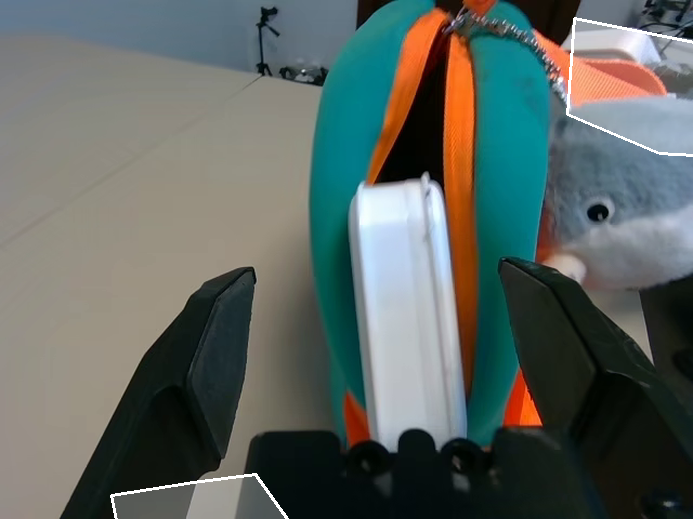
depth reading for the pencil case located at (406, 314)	5.3 in
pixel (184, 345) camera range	3.4 in
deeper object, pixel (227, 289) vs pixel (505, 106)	pixel (505, 106)
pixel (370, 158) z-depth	6.4 in
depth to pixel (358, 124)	6.4 in
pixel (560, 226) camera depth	5.9 in
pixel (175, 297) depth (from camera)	14.4 in
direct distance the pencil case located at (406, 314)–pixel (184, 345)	2.8 in
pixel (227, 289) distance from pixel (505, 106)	4.4 in
